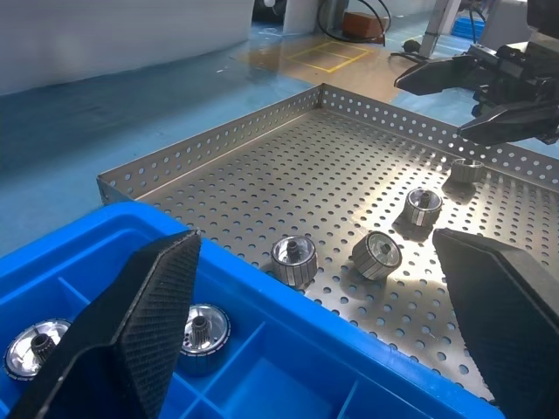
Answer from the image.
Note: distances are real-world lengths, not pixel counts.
Determine the distance from pixel (33, 275) to pixel (322, 147). Answer: 14.0 in
For pixel (130, 220) and pixel (479, 58), whose distance to the camera is larger? Answer: pixel (479, 58)
Need to know if pixel (458, 83) is further from the camera than pixel (322, 147). Return a boolean. Answer: false
Which of pixel (419, 236) and pixel (33, 275) is at the front, depth-wise? Answer: pixel (33, 275)
Find the distance between pixel (354, 212) and the camera. Answer: 13.7 in
Determine the distance from pixel (354, 212) to pixel (419, 236). Answer: 2.6 in
